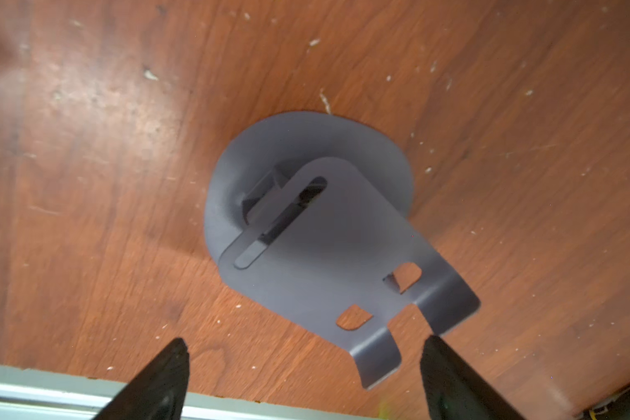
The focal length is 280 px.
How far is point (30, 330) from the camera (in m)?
0.12
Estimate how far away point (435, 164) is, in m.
0.11
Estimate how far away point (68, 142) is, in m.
0.09
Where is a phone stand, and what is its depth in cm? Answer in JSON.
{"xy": [333, 243], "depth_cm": 9.6}
